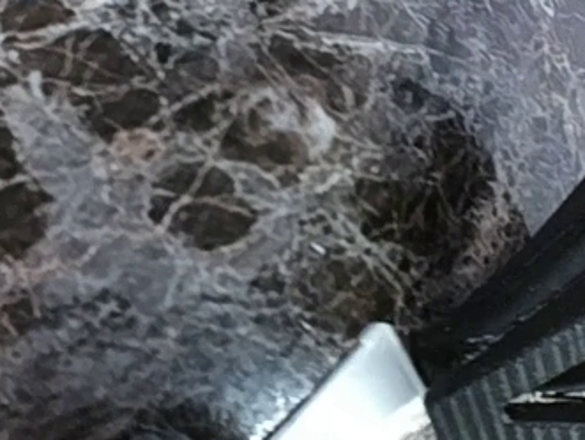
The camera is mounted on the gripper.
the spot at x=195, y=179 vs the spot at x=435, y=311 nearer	The spot at x=195, y=179.
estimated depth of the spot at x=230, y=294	105 millimetres.
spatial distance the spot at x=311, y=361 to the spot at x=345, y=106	51 millimetres.
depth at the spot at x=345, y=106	121 millimetres.
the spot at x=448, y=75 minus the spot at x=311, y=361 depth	25 millimetres.
